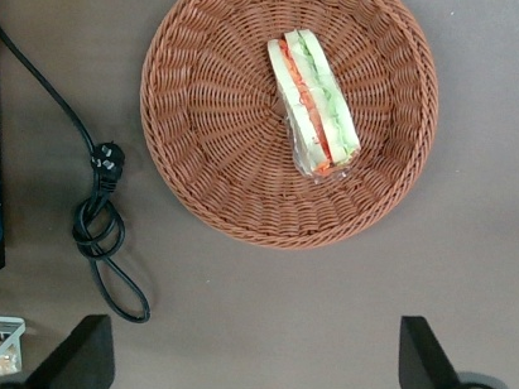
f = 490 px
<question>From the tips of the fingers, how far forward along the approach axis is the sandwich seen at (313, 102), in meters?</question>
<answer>0.294 meters</answer>
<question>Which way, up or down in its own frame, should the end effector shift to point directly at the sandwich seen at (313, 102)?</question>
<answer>up</answer>
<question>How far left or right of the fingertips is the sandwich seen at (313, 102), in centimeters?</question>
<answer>3.0 centimeters to the right</answer>
